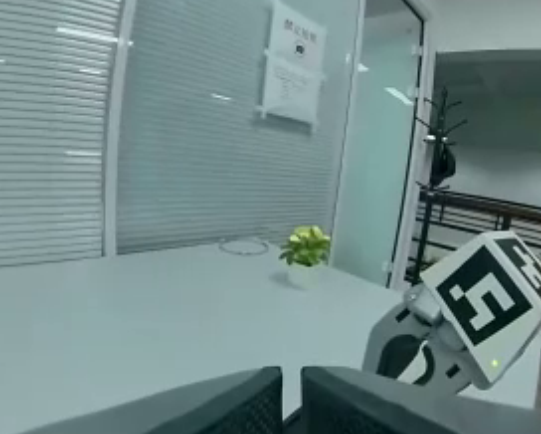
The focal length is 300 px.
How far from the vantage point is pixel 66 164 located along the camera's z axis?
724 mm

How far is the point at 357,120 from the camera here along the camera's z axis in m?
1.570

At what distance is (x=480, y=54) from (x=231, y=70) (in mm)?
2043

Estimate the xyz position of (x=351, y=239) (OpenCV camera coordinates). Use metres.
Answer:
(0.491, 0.139, 1.784)

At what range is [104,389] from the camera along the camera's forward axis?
0.346m

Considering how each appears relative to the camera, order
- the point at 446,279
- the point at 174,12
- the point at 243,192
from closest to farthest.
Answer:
the point at 446,279, the point at 174,12, the point at 243,192

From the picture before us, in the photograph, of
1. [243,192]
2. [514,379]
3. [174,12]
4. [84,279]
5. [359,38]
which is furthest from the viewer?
[359,38]

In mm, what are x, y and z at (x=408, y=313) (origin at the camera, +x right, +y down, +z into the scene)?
(125, 88, 248)

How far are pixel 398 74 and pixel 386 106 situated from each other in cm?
28.3

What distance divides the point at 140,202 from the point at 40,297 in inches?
16.40

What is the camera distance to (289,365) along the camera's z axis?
44.9 cm

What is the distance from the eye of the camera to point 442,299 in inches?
7.69

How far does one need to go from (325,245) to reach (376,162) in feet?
4.207

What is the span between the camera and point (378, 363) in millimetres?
251

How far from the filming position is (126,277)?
700 mm

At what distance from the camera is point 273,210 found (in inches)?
49.30

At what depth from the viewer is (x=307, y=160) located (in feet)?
4.359

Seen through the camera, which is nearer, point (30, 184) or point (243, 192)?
point (30, 184)

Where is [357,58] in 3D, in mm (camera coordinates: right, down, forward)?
(429, -804, 1382)

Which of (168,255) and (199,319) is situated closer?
(199,319)

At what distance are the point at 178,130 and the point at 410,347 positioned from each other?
0.886 metres

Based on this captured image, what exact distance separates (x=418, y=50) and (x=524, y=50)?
0.778 m

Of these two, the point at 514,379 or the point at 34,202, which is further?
the point at 34,202
